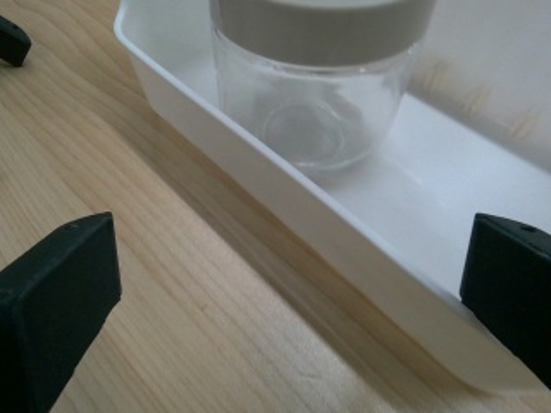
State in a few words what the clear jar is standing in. A white, shallow-sided tray
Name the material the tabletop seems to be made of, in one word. Wood
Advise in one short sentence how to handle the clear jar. Grip it gently around its sides and keep it upright while lifting it clear of the tray wall.
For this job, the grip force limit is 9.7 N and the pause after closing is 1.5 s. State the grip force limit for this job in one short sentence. The grip force limit is 9.7 N.
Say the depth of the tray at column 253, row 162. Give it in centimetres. about 13.7 centimeters
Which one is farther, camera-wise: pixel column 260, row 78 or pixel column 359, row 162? pixel column 359, row 162
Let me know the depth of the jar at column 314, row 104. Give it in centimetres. about 13.4 centimeters
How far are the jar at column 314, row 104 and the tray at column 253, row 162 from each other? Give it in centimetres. about 3.0 centimeters
